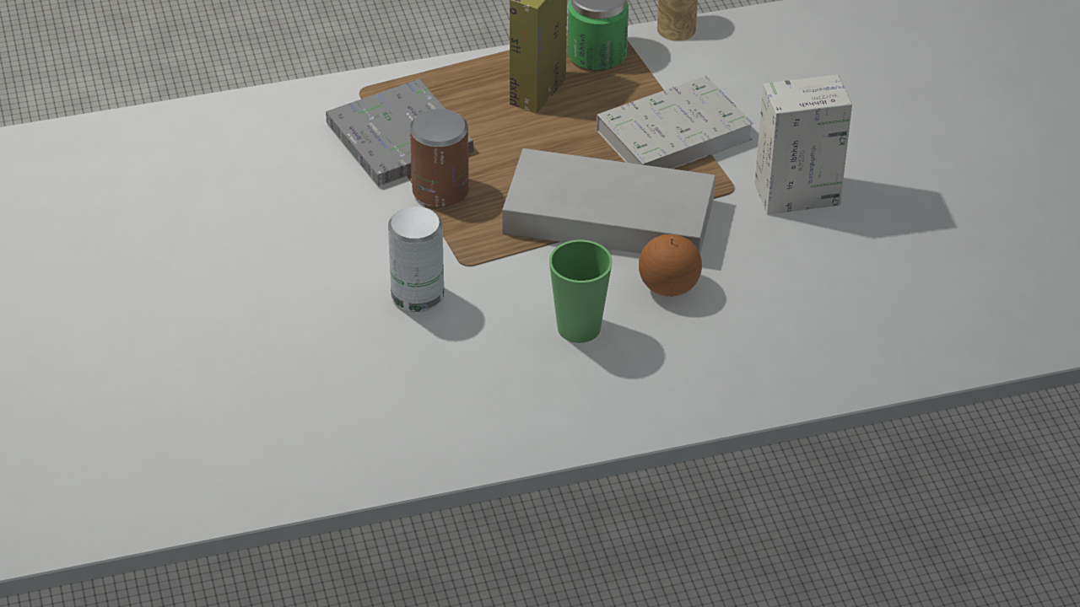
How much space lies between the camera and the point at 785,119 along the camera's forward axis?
3142mm

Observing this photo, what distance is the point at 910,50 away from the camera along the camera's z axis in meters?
3.503

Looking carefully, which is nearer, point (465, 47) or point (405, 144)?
point (405, 144)

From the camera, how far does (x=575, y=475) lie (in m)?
2.932

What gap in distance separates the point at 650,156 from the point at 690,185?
89 mm

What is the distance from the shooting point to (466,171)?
127.28 inches

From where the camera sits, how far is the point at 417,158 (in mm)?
3204

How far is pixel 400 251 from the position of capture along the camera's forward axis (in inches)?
119.82

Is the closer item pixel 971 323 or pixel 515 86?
pixel 971 323

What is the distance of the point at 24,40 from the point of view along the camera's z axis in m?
4.515

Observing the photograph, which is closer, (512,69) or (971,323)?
(971,323)

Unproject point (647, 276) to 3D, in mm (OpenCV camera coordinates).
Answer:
(132, -33, 3101)

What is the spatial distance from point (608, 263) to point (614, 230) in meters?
0.153

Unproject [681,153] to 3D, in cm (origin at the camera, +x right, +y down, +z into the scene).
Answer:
(18.5, -19.7, 330.0)

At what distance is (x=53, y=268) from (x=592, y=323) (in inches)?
27.05

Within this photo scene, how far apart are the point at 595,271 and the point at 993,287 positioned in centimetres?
50.8

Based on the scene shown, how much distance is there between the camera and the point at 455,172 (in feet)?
10.540
